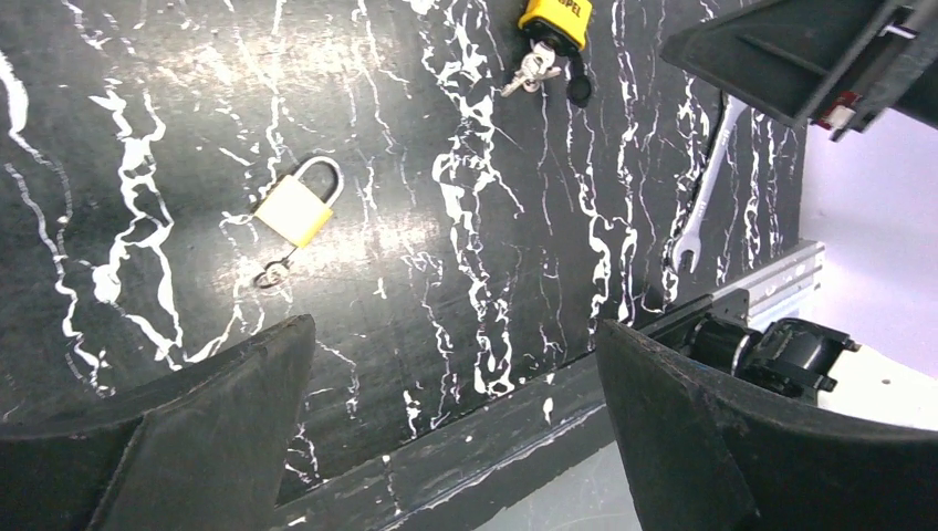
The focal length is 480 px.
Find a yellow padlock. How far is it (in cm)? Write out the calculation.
Pixel: (294, 212)
Edges: (277, 233), (335, 161)
Apparent size = sqrt((335 - 277)^2 + (233 - 161)^2) = 92 px
True size: about 5.8 cm
Depth = focal length * true size / apparent size = 480 * 5.8 / 92 = 30.3 cm
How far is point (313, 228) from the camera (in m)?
0.295
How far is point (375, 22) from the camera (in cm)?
30.0
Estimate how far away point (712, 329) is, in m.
0.535
